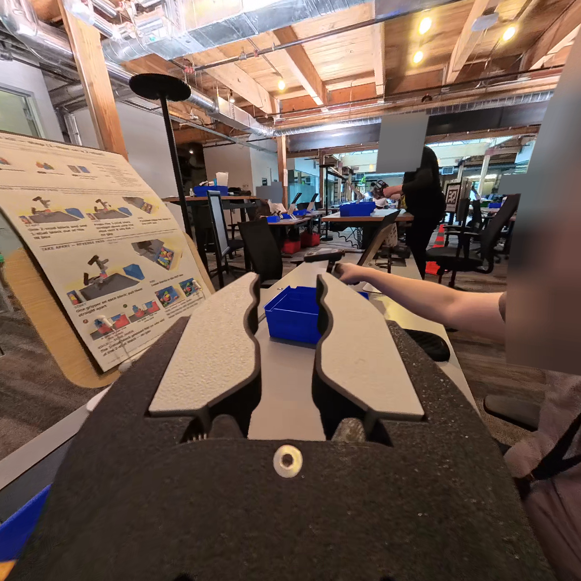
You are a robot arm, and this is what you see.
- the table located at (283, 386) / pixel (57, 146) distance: 653 millimetres
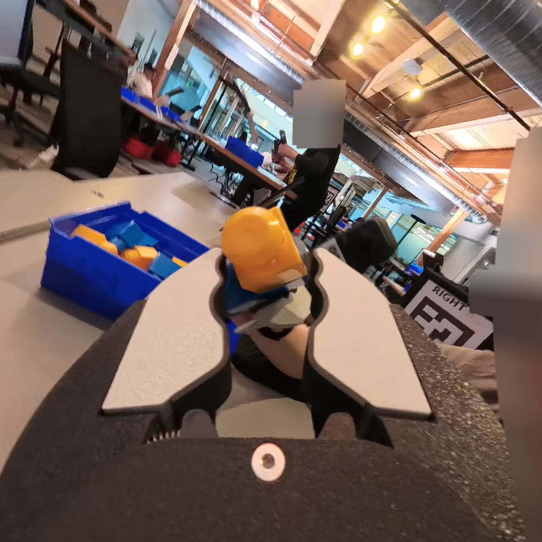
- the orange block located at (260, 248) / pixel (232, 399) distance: 363 millimetres
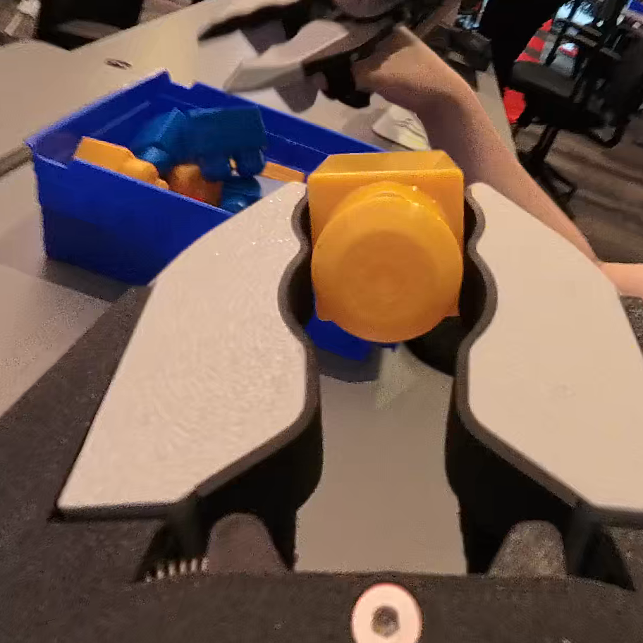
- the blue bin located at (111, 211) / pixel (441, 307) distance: 369 millimetres
